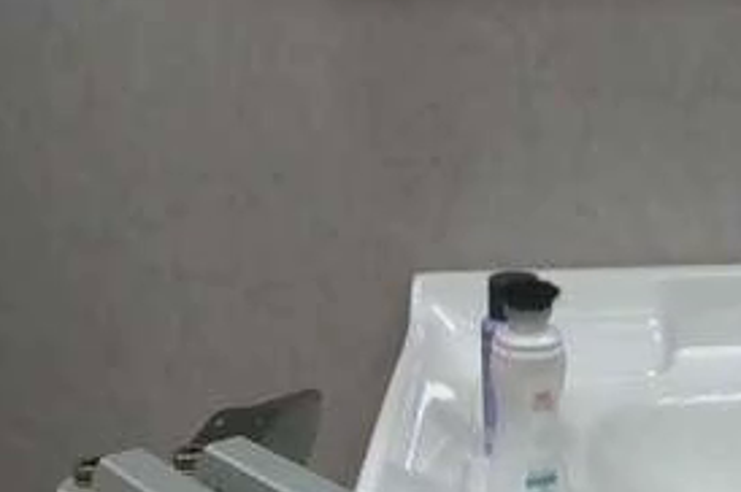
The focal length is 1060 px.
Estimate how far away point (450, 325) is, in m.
0.88
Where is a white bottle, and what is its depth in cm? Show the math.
Pixel: (526, 366)
Endpoints: (493, 389), (563, 389)
Size in the image = 563 - 493 = 70 px
Real size ≈ 3.9 cm
Distance from the camera = focal length × real size / size in the image = 1060 × 3.9 / 70 = 59.1 cm
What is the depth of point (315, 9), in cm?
88.6
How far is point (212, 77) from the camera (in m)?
0.90
